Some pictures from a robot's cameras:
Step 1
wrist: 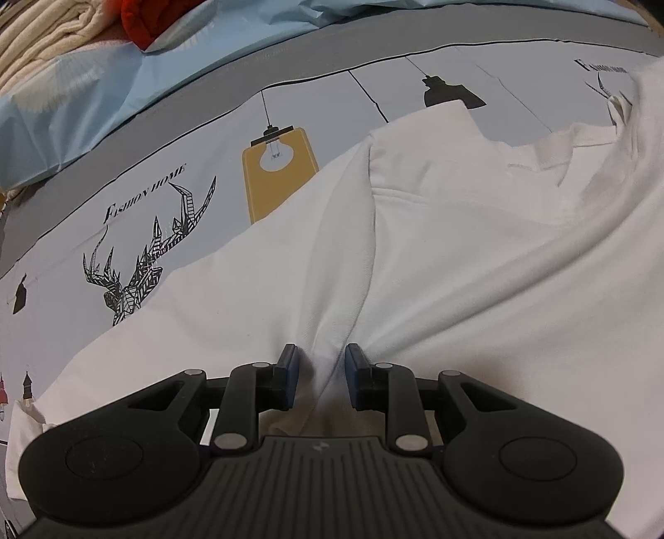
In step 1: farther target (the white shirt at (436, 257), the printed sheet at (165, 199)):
The printed sheet.
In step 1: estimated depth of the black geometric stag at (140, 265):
24.0 cm.
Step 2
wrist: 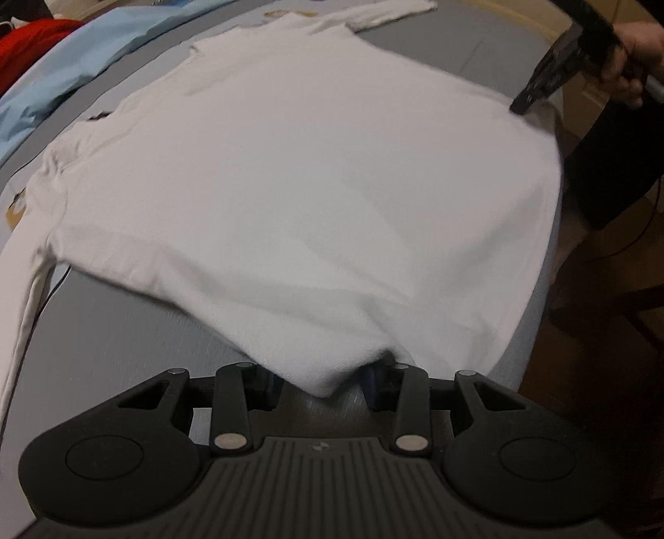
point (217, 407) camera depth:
7.5 cm.
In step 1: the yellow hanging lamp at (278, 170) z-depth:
23.9 cm.
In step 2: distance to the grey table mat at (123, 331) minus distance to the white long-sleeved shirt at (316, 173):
-4.7 cm.
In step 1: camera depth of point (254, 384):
8.9 cm.
